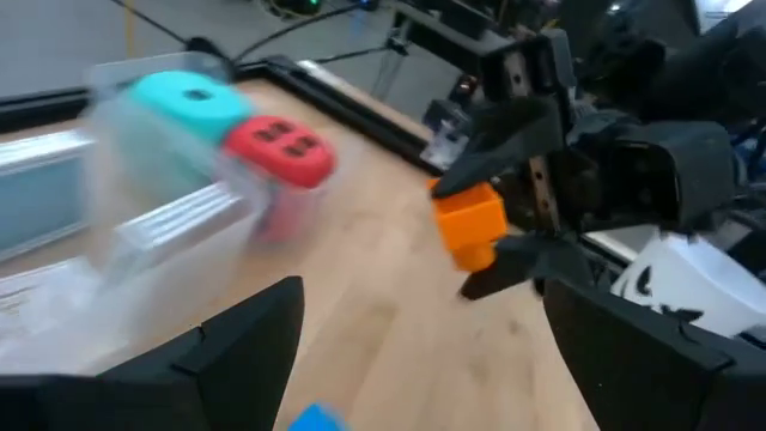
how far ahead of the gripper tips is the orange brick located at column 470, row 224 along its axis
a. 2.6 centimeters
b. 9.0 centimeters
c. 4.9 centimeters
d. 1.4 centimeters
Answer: b. 9.0 centimeters
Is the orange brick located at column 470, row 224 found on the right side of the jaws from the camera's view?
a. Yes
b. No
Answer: a. Yes
